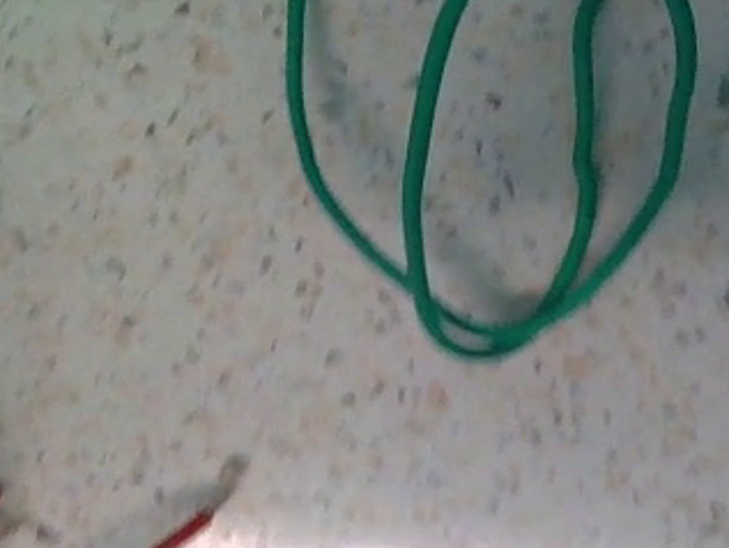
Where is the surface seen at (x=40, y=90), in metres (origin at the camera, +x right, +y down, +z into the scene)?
(-0.061, -0.034, 0.172)

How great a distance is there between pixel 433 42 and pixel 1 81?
0.085m

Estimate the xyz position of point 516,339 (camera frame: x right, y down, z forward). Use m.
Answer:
(0.025, 0.011, 0.148)

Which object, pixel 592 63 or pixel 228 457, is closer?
pixel 592 63

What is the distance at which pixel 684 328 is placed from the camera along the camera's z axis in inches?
5.53

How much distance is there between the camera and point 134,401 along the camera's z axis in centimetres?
17.7

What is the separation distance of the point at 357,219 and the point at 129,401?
0.061 m

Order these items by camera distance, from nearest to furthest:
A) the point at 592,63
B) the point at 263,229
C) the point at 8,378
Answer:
1. the point at 592,63
2. the point at 263,229
3. the point at 8,378

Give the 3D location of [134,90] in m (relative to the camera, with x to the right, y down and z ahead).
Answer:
(-0.042, -0.033, 0.165)

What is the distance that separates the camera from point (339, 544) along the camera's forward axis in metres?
0.167

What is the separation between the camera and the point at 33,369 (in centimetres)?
18.3

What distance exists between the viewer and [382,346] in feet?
0.517

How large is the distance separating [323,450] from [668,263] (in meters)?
0.069

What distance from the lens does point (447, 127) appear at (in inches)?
5.81

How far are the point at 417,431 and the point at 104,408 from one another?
0.212 ft

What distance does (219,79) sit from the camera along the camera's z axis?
0.523 feet

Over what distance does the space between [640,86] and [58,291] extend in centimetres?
11.4

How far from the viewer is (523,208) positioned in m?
0.146

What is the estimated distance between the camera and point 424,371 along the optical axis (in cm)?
15.6

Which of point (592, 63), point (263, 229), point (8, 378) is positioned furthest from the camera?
point (8, 378)

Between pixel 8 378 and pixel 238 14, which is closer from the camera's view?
pixel 238 14

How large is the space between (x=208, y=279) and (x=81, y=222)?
0.028m

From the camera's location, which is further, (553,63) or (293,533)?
(293,533)
